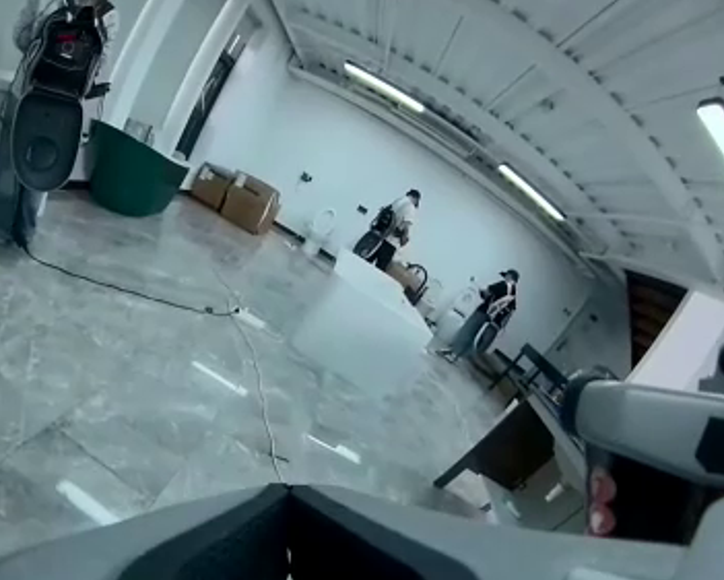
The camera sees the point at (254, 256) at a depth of 3207 mm.
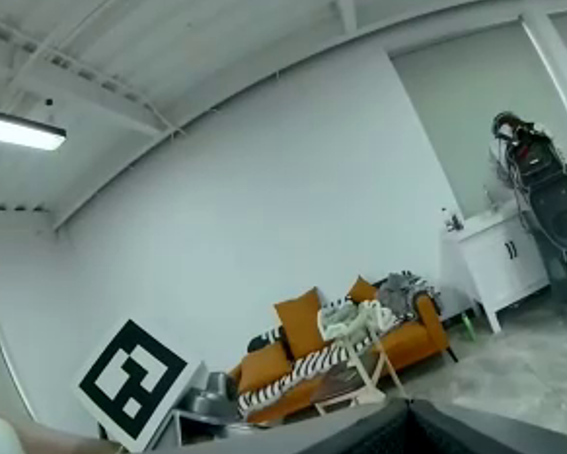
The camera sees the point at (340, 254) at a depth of 2451 mm.
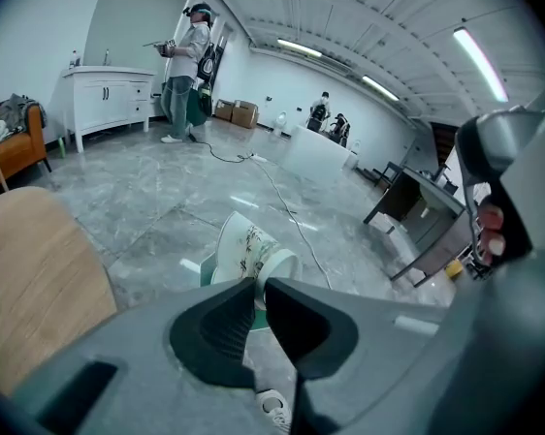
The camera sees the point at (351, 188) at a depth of 2530 mm.
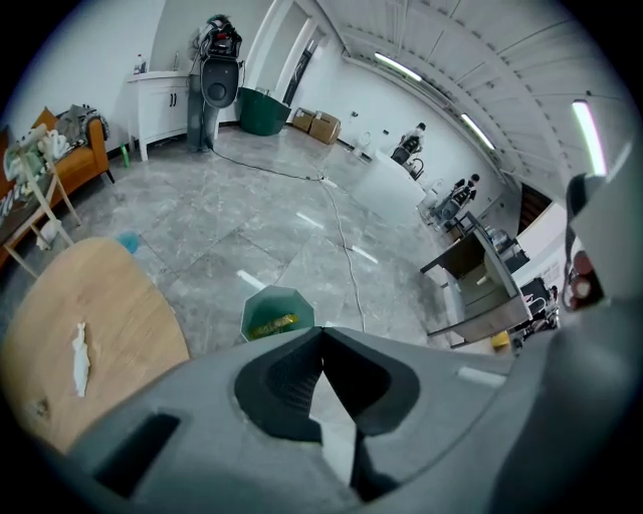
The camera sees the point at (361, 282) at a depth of 1051 mm.
